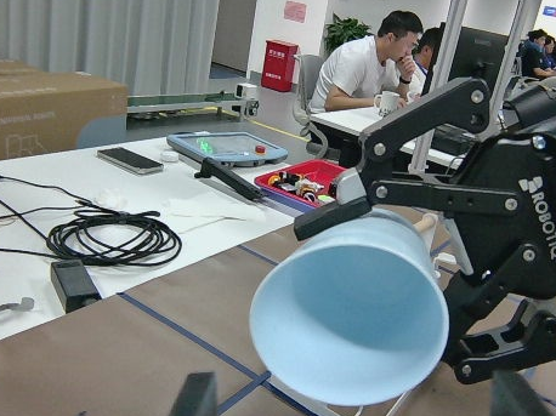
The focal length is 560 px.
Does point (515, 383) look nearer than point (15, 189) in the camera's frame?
Yes

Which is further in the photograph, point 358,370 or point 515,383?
point 358,370

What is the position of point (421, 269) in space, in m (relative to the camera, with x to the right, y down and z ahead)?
(0.054, 0.023, 0.208)

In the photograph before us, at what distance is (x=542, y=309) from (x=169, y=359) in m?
0.493

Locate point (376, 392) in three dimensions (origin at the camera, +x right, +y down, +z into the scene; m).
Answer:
(0.040, 0.075, 0.230)

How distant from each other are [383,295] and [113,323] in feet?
1.724

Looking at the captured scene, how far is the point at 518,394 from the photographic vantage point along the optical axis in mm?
133

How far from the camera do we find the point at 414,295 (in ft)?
0.788

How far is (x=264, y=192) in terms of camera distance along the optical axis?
1343mm

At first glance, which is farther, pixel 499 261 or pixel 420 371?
pixel 499 261

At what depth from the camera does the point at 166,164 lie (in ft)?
4.851

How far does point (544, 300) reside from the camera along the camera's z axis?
0.249 metres

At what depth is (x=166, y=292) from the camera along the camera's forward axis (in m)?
0.786

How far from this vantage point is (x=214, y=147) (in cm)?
155.3

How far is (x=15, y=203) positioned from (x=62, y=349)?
584 mm

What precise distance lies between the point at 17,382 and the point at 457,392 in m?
0.491

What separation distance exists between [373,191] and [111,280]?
29.92 inches

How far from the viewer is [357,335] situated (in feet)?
0.834

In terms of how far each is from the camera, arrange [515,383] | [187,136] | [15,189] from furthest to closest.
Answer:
1. [187,136]
2. [15,189]
3. [515,383]

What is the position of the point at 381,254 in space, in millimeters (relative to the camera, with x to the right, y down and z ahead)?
(46, 21, 249)

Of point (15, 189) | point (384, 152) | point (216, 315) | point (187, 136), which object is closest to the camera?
point (384, 152)

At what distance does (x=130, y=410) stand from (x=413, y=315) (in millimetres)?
426

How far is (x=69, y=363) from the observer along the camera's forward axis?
0.631 meters
